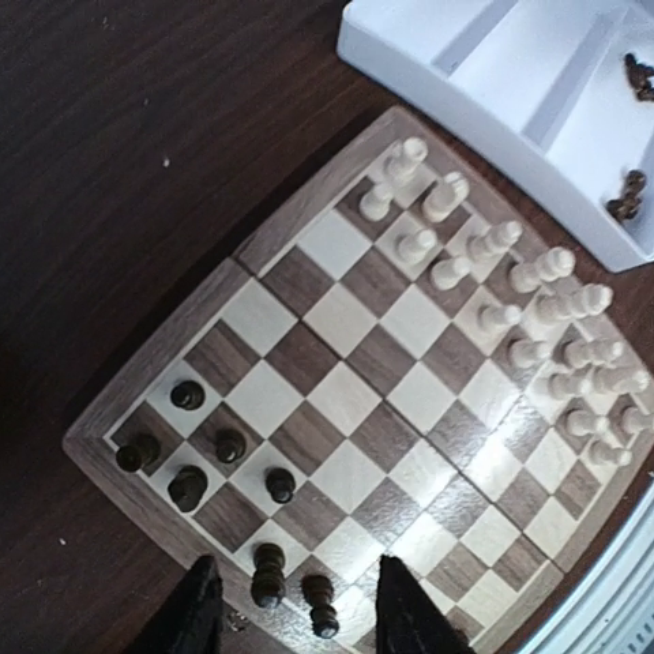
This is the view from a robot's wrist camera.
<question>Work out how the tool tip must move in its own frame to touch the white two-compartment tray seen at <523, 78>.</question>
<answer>Move the gripper 174 mm right, 155 mm up and 286 mm forward.</answer>
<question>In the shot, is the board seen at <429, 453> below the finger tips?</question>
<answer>No.</answer>
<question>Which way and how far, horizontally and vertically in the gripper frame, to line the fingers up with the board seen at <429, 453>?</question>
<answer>The in-plane displacement from the gripper axis to the board seen at <429, 453> amounts to 71 mm right and 67 mm down.</answer>
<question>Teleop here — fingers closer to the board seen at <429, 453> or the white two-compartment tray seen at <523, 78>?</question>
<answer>The board, it's closer.</answer>
